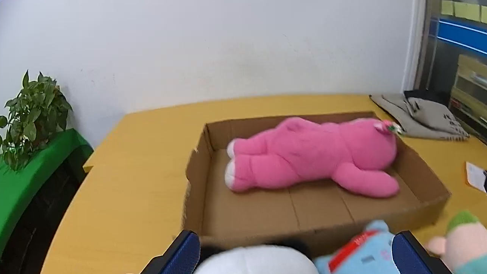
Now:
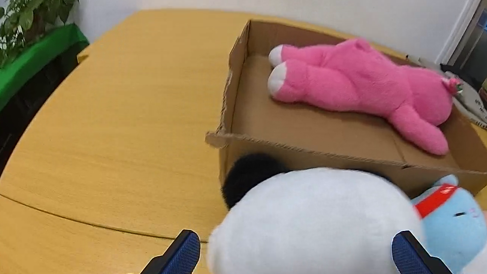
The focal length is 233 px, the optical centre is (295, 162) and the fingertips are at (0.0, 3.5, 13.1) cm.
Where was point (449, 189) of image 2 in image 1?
[362, 238]
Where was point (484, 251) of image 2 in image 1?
out of view
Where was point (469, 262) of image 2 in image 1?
out of view
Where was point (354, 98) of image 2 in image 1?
[293, 174]
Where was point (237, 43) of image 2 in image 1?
[194, 151]
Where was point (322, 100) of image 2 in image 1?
[268, 183]
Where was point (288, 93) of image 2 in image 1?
[240, 185]
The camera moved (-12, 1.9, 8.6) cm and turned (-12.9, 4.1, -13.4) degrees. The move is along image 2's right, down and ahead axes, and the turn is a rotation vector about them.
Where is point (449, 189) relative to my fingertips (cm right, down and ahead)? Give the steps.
Same point in image 1: (362, 238)
Lens distortion: too large to triangulate
Depth ≈ 20.9 cm
Right of the camera ≈ 16.5 cm
Down from the camera ≈ 2.9 cm
Offset = (right, down, depth) − fingertips = (16.5, 2.9, 20.9) − (0.0, 3.5, 13.1) = (16.5, -0.6, 7.8) cm
Between the fingers? no
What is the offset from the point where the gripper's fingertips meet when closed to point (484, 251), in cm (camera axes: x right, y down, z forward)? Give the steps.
Same point in image 1: out of view, so can't triangulate
Depth ≈ 16.6 cm
Right of the camera ≈ 19.2 cm
Down from the camera ≈ 9.0 cm
Offset = (right, down, depth) − fingertips = (19.2, 9.0, 16.6) − (0.0, 3.5, 13.1) = (19.2, 5.5, 3.5) cm
Between the fingers? no
